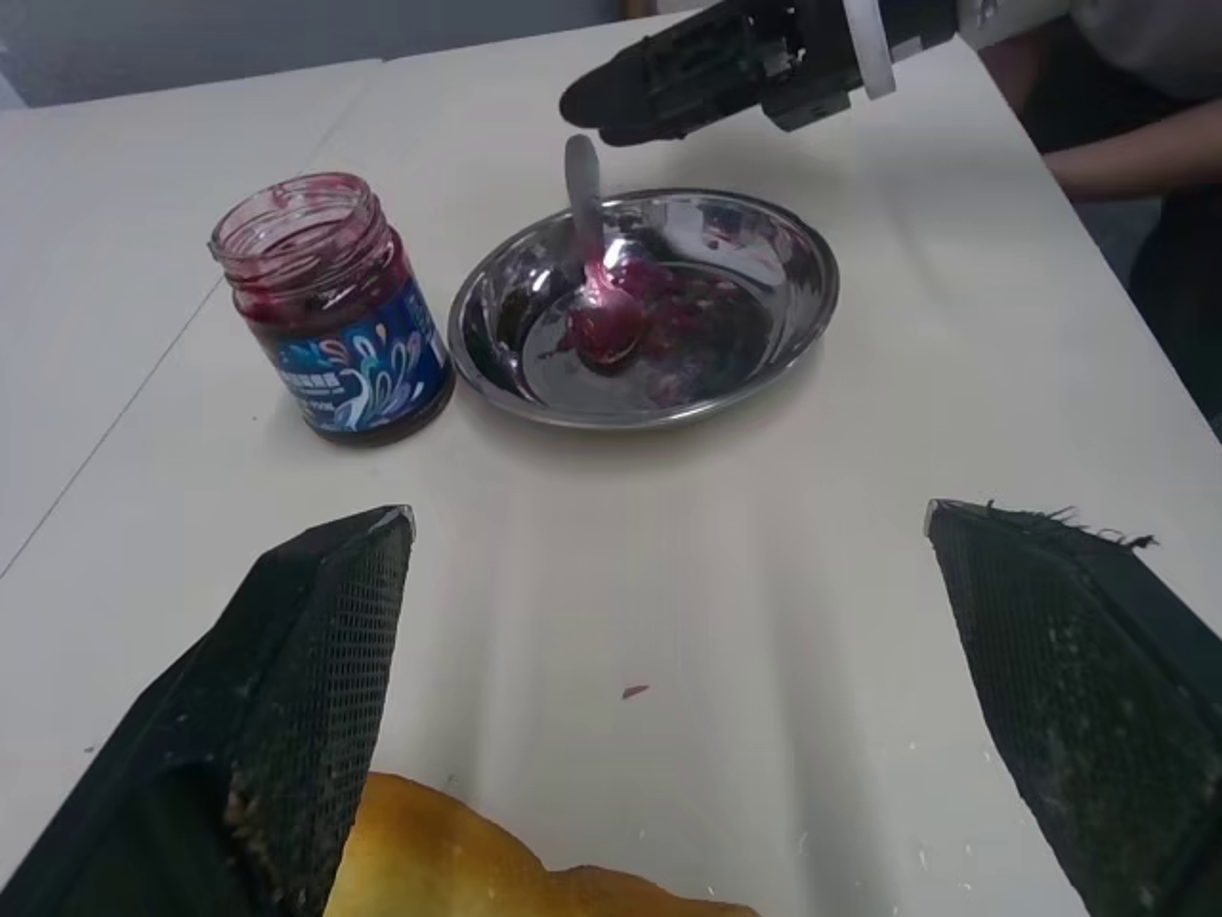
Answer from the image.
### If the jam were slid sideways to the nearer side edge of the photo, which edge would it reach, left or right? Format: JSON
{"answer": "left"}

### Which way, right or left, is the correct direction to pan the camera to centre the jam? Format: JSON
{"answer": "left"}

